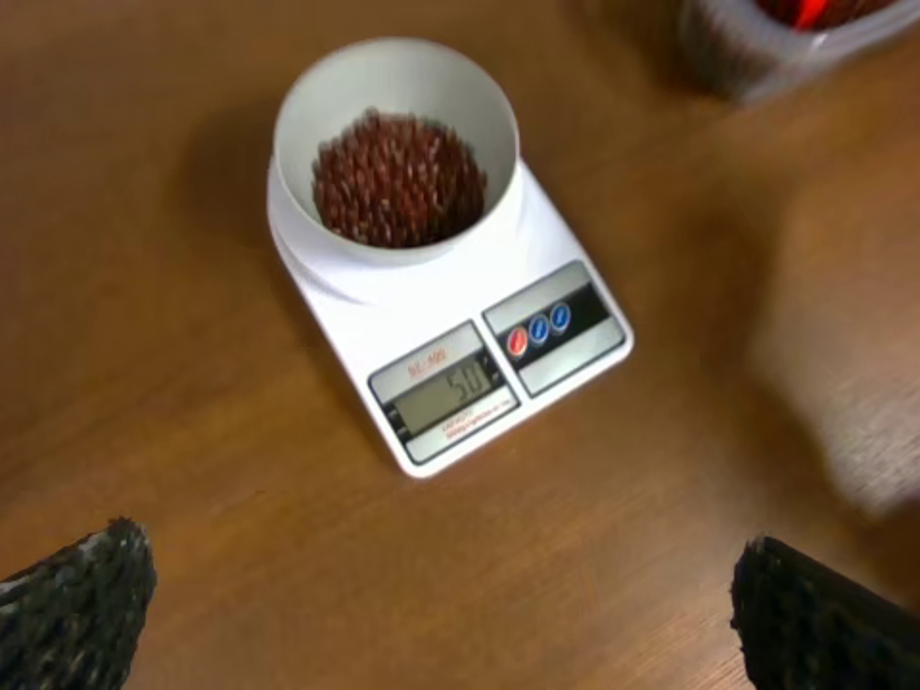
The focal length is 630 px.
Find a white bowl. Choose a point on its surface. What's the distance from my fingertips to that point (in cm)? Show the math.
Where the fingertips would meet: pixel (449, 566), depth ≈ 9.5 cm
White bowl: pixel (397, 75), depth ≈ 33.4 cm
Ahead = object depth − fingertip depth = 33.4 − 9.5 = 23.9 cm
Right of the fingertips ≈ -3.0 cm
Down from the fingertips ≈ -17.9 cm
Total distance = √(ahead² + right² + down²) = √(23.9² + (-3.0)² + (-17.9)²) = 30.0 cm
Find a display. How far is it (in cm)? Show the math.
Position in the image: (460, 384)
Edges: (403, 417), (483, 371)
Span in pixels = √((483 − 403)² + (417 − 371)²) = 92 px
True span ≈ 5.0 cm
Depth = focal length × true span / span in pixels = 630 × 5.0 / 92 = 34.2 cm
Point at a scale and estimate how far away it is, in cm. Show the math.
Position in the image: (474, 334)
Edges: (325, 336), (550, 204)
Span in pixels = √((550 − 325)² + (336 − 204)²) = 261 px
True span ≈ 15.2 cm
Depth = focal length × true span / span in pixels = 630 × 15.2 / 261 = 36.7 cm
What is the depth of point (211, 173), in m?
0.39
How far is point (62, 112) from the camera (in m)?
0.39
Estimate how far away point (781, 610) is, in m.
0.08
